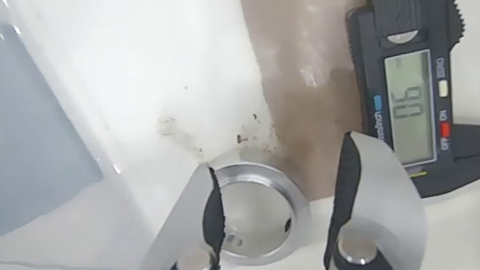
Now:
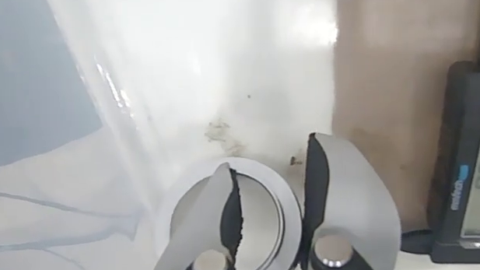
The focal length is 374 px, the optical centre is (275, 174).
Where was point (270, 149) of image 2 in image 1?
[216, 131]
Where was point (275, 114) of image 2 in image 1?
[213, 97]
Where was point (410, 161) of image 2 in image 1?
[342, 113]
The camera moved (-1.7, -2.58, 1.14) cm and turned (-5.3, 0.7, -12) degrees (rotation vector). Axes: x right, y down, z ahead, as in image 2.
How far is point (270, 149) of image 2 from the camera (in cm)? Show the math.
In image 1: (216, 131)
Lens distortion: small
Without the rotation = (216, 131) rotated by (5.3, -0.7, 12) degrees = (224, 83)
Parallax in y = 83 − 149 = -66 px
Pixels from centre = 83 − 174 = -91 px
Depth = (focal length × move down − pixels from centre × move ahead) / parallax = (374 × (-2.58) − (-91) × 1.14) / (-66) = (-964.92 − (-103.74)) / (-66) = -861.18 / (-66) = 13.0 cm
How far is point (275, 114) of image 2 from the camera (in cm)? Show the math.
In image 1: (213, 97)
Lens distortion: small
Without the rotation = (213, 97) rotated by (5.3, -0.7, 12) degrees = (228, 48)
Parallax in y = 48 − 114 = -66 px
Pixels from centre = 48 − 174 = -126 px
Depth = (focal length × move down − pixels from centre × move ahead) / parallax = (374 × (-2.58) − (-126) × 1.14) / (-66) = (-964.92 − (-143.64)) / (-66) = -821.28 / (-66) = 12.4 cm
